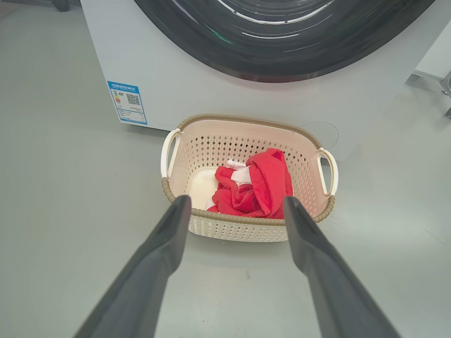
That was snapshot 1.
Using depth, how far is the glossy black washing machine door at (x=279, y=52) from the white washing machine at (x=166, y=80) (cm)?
Roughly 22.3 centimetres.
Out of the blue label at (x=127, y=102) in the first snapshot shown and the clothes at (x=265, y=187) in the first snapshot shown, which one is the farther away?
The blue label, I'd say.
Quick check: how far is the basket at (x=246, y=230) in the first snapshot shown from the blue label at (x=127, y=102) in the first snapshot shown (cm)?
Approximately 38.6 centimetres.
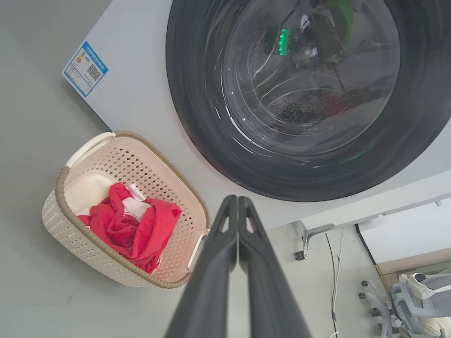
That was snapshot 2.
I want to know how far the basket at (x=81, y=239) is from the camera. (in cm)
Depth: 31.5 centimetres.
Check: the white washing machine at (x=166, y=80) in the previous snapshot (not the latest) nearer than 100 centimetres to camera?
Yes
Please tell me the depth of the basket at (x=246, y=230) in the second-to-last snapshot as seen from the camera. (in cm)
The camera is 32.3 centimetres from the basket at (x=246, y=230) in the second-to-last snapshot.
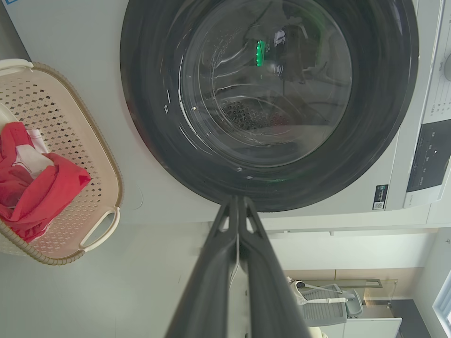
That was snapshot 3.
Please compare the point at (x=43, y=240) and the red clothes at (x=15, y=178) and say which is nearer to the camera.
The red clothes at (x=15, y=178), by the look of it.
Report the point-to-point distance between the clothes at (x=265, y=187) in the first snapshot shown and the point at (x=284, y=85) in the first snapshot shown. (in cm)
About 20.0 centimetres, straight-line.
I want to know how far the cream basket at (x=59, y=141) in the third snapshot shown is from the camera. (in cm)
Approximately 43.5 centimetres.
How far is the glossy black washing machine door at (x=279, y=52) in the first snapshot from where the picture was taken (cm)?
Depth: 34.3 centimetres.
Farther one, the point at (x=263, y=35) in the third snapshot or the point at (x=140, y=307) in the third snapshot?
The point at (x=140, y=307) in the third snapshot is the farther one.
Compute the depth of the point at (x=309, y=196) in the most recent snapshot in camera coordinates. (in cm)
That's 42.7 centimetres.
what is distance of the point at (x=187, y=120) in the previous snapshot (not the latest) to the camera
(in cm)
Maybe 43.3 centimetres.
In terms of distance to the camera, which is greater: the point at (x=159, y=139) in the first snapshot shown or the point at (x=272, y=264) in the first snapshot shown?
The point at (x=159, y=139) in the first snapshot shown, it's more distant.
